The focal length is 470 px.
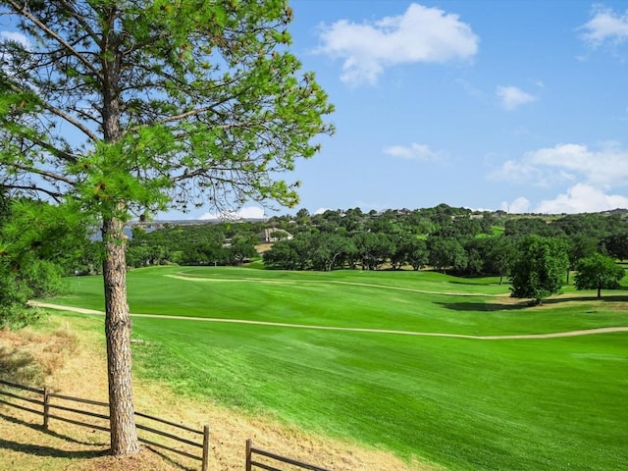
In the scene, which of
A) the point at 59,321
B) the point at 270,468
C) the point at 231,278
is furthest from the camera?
the point at 231,278

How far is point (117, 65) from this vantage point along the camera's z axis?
1010cm

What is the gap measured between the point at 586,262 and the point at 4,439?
61482 mm

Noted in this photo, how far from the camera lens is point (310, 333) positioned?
97.7 feet

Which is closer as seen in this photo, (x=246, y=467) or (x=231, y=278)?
(x=246, y=467)

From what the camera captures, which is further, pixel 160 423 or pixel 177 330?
pixel 177 330

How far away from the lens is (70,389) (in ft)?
53.3

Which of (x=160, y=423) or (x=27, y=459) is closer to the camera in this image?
(x=27, y=459)

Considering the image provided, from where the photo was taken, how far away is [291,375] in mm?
19875

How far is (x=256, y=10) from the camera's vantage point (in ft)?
31.8

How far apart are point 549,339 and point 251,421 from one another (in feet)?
94.7

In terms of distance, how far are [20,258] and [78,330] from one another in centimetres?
1796

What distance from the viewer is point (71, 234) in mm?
7496

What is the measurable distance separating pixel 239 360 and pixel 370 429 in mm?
7977

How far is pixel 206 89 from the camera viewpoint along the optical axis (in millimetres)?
10664

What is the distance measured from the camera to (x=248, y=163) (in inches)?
426

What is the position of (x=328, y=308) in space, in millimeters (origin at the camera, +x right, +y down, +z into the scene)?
(1339, 6880, 44344)

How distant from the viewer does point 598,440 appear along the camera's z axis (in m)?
15.2

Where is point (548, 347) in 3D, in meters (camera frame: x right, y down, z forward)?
(15.23, 7.31, 30.67)

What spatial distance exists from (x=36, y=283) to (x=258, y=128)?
12.4 m

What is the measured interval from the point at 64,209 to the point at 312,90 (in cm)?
614

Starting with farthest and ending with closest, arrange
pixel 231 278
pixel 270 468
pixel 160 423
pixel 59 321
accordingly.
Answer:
pixel 231 278, pixel 59 321, pixel 160 423, pixel 270 468

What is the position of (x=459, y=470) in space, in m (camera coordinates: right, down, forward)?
(3.98, 6.42, 12.88)
